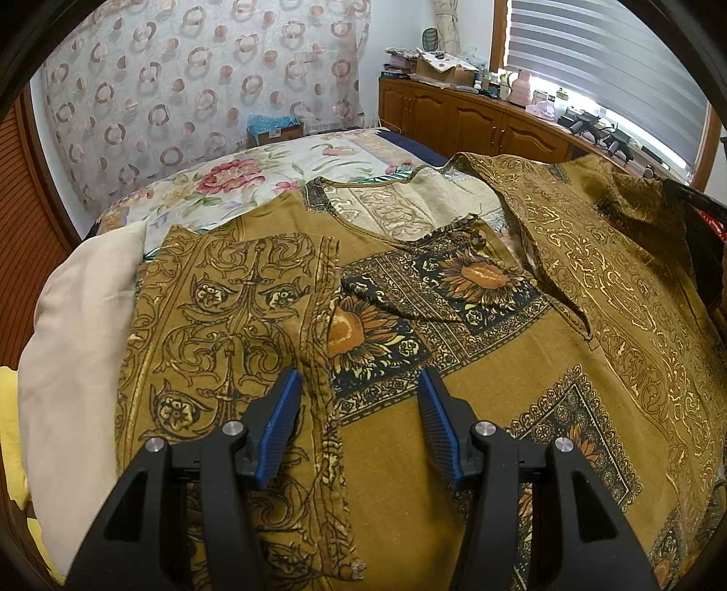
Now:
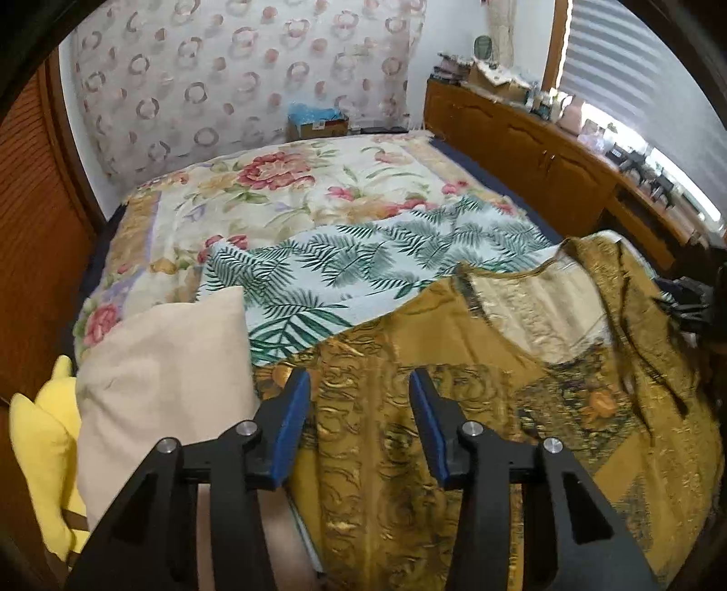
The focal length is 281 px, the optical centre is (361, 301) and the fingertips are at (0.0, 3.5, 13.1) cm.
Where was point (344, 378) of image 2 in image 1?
[173, 242]
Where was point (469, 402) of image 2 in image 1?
[282, 262]
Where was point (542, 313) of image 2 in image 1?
[406, 207]
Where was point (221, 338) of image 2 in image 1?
[118, 247]
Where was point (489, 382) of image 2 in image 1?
[306, 245]
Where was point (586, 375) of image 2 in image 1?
[456, 249]
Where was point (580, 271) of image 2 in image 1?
[472, 180]
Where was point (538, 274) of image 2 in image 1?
[409, 180]
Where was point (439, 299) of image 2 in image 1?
[284, 202]
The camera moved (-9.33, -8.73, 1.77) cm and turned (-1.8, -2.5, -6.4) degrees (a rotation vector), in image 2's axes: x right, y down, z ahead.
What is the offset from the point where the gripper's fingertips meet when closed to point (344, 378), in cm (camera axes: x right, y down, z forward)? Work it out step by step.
Match in image 1: (173, 242)
Lens distortion: too large to triangulate
Estimated depth: about 13.9 cm
Right of the camera = (x - centre x) * depth / focal length = (344 - 361) * 13.9 / 281 = -0.8 cm
Down from the camera = (y - centre y) * depth / focal length = (378 - 301) * 13.9 / 281 = 3.8 cm
Offset = (right, down, depth) - fingertips = (-0.8, 3.8, 13.9) - (0.0, 3.5, 13.1) = (-0.8, 0.3, 0.8) cm
Between the fingers? maybe
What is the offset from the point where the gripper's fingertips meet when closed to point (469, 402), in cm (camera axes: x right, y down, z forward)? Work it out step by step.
Match in image 1: (282, 262)
Lens distortion: too large to triangulate
Estimated depth: about 14.4 cm
Right of the camera: about 6.2 cm
Down from the camera: about 5.7 cm
Offset = (right, down, depth) - fingertips = (6.2, 5.7, 14.4) - (0.0, 3.5, 13.1) = (6.2, 2.2, 1.3) cm
Between the fingers? no
